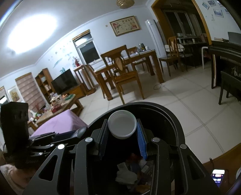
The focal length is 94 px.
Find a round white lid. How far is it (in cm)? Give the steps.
Pixel: (122, 125)
Opposite edges: (109, 131), (135, 117)
Apparent span = √((135 - 109)² + (131 - 117)²) = 30 px
True span ≈ 3.7 cm
Distance from the camera = focal length · true span / apparent span = 94 · 3.7 / 30 = 11.6 cm
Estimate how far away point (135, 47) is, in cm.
303.1
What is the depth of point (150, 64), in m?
2.589
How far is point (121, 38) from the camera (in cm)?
307.1
